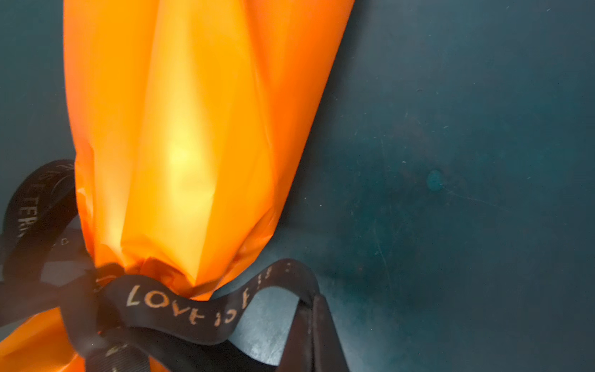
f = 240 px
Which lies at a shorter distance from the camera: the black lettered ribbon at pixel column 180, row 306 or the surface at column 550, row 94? the black lettered ribbon at pixel column 180, row 306
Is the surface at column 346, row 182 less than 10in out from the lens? yes
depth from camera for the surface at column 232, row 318 11.1cm
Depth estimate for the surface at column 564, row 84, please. 18.2cm
